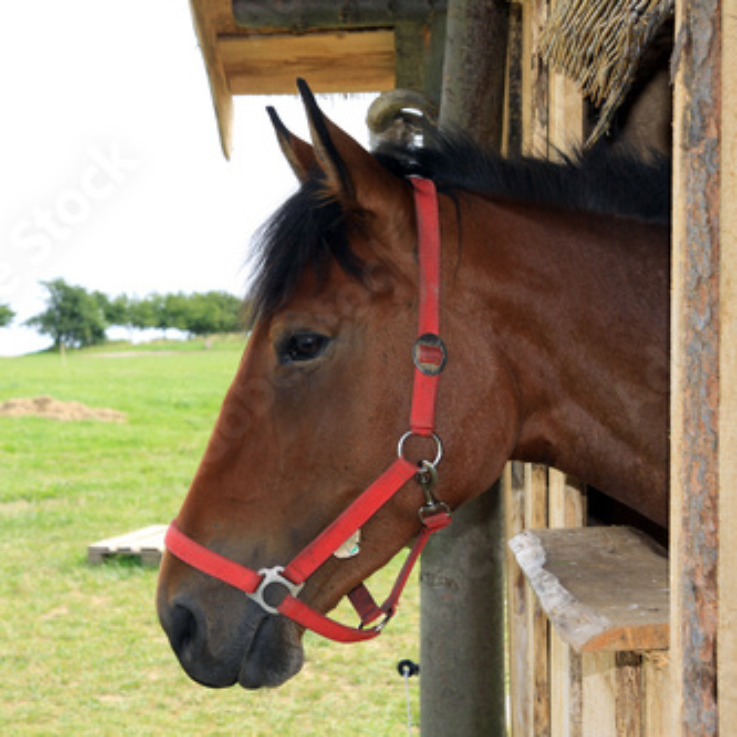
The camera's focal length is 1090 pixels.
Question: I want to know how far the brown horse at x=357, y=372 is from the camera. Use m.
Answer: The depth is 1.200 m.

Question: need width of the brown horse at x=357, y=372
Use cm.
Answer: About 62.4 cm.

